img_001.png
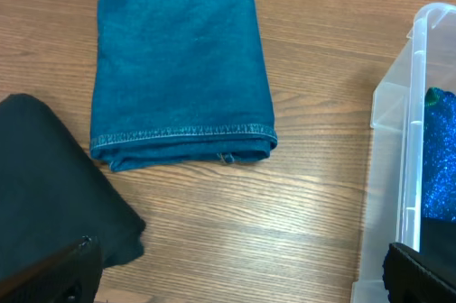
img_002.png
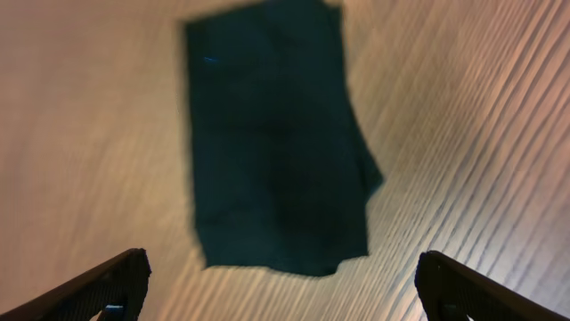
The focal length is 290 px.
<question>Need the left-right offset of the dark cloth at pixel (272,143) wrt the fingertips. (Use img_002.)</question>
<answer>Left by 9 millimeters.</answer>
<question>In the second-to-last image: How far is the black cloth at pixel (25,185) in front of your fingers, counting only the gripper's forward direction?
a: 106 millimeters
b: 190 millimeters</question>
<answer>b</answer>
